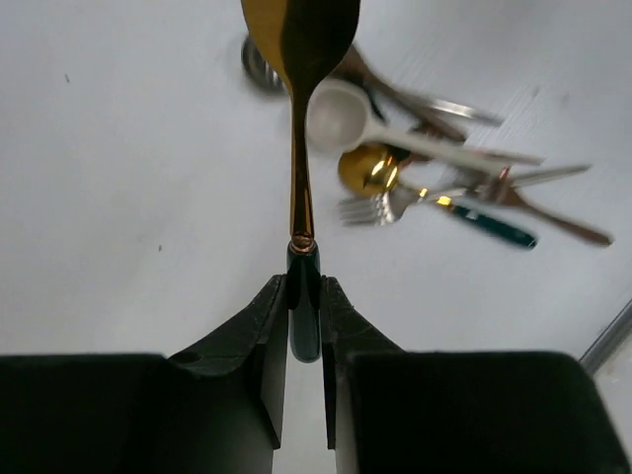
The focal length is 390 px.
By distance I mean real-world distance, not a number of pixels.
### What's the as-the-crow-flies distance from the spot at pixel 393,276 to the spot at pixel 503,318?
4.5 inches

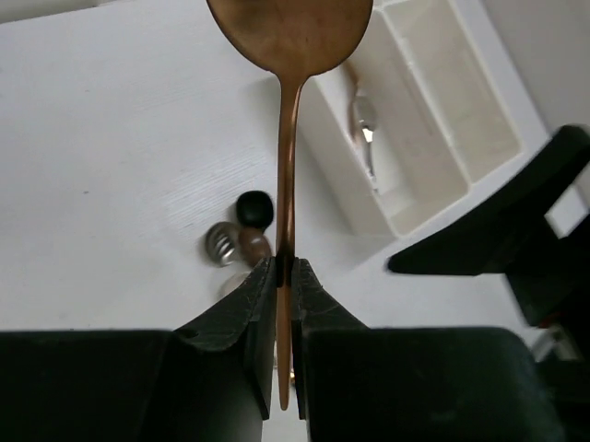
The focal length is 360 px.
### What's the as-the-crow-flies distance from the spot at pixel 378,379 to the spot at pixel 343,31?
5.2 inches

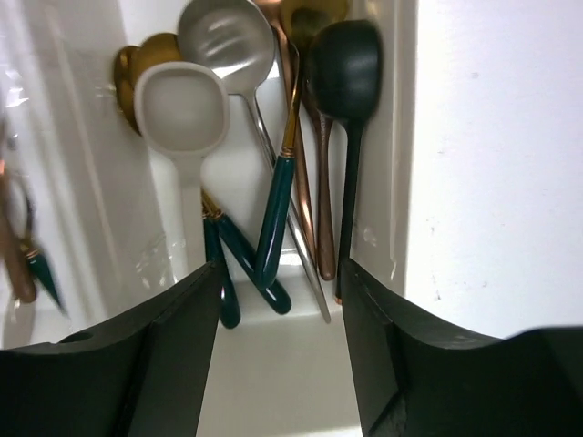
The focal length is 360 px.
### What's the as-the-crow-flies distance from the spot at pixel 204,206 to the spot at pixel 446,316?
8.0 inches

